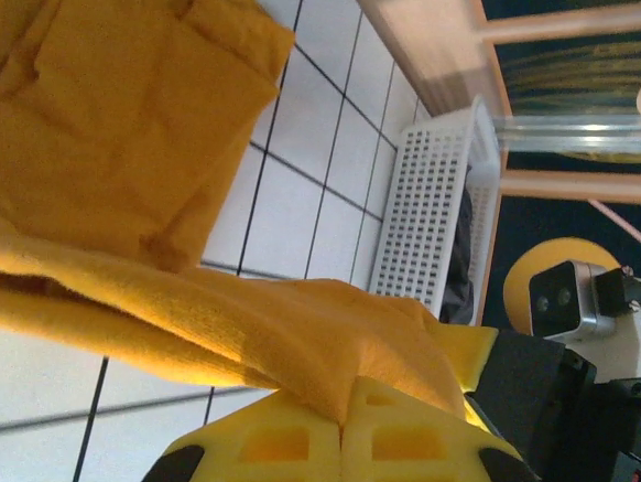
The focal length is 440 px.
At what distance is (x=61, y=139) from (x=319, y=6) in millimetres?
275

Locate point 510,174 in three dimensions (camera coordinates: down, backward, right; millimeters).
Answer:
(-112, -730, 323)

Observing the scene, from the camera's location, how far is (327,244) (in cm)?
46.6

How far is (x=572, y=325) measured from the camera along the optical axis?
236 mm

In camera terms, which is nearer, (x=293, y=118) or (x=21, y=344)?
(x=21, y=344)

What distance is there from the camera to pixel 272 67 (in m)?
0.33

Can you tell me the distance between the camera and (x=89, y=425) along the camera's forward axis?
0.26 metres

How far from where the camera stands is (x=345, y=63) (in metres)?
0.45

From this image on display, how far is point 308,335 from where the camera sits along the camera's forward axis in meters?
0.09

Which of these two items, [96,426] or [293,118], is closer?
[96,426]

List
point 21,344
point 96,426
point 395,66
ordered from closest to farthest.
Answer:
point 21,344
point 96,426
point 395,66

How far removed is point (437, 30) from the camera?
20.22 inches

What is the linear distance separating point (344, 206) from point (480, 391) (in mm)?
320

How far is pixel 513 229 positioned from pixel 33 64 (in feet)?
2.25

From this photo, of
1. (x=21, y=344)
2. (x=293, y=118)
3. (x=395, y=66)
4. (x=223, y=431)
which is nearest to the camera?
(x=223, y=431)

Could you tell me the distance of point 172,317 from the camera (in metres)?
0.09

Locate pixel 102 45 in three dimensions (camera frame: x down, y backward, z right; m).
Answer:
(-0.104, -0.234, -0.116)

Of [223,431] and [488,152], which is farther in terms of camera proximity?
[488,152]

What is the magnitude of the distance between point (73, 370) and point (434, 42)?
20.43 inches

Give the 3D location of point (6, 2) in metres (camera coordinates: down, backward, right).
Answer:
(-0.107, -0.198, -0.141)

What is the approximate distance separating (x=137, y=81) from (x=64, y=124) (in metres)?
0.05

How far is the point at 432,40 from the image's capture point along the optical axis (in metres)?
0.54

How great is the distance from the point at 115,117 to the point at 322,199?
0.23 m
